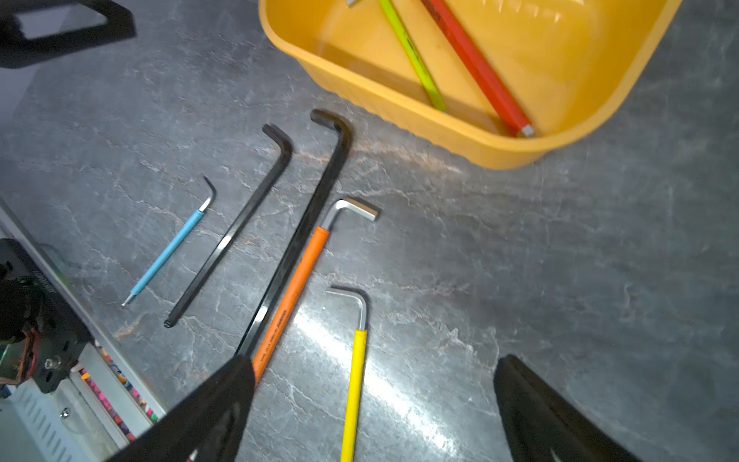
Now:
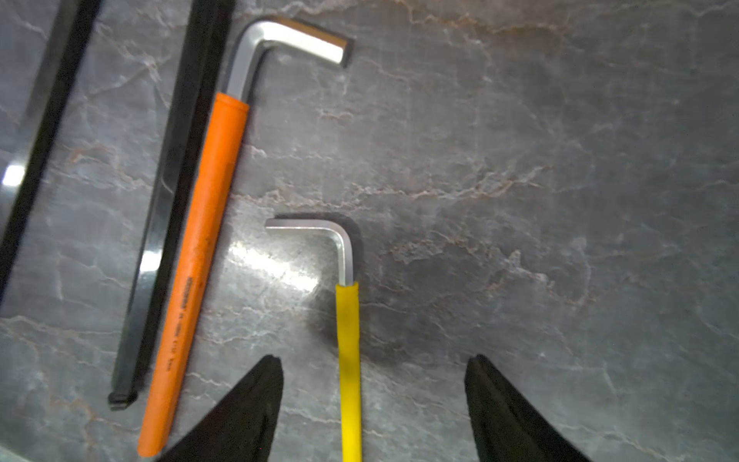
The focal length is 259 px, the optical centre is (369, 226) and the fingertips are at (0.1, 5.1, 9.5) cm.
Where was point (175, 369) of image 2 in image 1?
[263, 361]
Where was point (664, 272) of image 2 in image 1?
[543, 358]
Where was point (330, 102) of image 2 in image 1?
[366, 235]
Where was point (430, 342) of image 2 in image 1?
[404, 376]
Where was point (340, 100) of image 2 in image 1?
[371, 235]
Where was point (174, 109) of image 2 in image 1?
[297, 229]
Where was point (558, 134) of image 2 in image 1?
[479, 268]
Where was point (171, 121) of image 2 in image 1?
[295, 234]
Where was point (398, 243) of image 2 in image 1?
[391, 312]
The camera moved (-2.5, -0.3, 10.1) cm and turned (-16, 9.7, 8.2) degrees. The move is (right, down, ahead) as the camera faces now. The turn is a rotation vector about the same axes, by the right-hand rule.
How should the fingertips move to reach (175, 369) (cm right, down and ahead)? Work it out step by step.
Same point in image 1: (263, 361)
Lens distortion: small
Without the rotation = (263, 361) rotated by (16, -9.7, -8.2) degrees = (238, 301)
Parallax in y = 301 - 369 = -68 px
Pixels from centre = 301 - 226 = 75 px
Depth = (focal length * move down - pixels from centre * move ahead) / parallax = (259 * (-0.3) - 75 * 10.1) / (-68) = (-77.7 - 757.5) / (-68) = -835.2 / (-68) = 12.3 cm
Right of the camera ~ -9.2 cm
Down from the camera ~ 6.4 cm
From the fingertips = (right, down, depth) - fingertips = (-9.2, 6.4, 12.3) - (0.1, 5.1, 9.5) = (-9.3, 1.3, 2.8) cm
Would the fingertips close on that exact spot? no
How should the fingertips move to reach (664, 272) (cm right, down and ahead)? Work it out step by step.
Same point in image 1: (543, 358)
Lens distortion: small
Without the rotation = (543, 358) rotated by (16, -9.7, -8.2) degrees = (484, 251)
Parallax in x = 484 - 664 = -180 px
Pixels from centre = 484 - 369 = 115 px
Depth = (focal length * move right - pixels from centre * move ahead) / parallax = (259 * (-2.5) - 115 * 10.1) / (-180) = (-647.5 - 1161.5) / (-180) = -1809 / (-180) = 10.1 cm
Right of the camera = (x - centre x) * depth / focal length = (664 - 369) * 10.1 / 259 = 11.5 cm
Down from the camera = (y - centre y) * depth / focal length = (272 - 226) * 10.1 / 259 = 1.8 cm
From the fingertips = (right, down, depth) - fingertips = (11.5, 1.8, 10.1) - (0.1, 5.1, 9.5) = (11.4, -3.3, 0.6) cm
Would the fingertips close on that exact spot? no
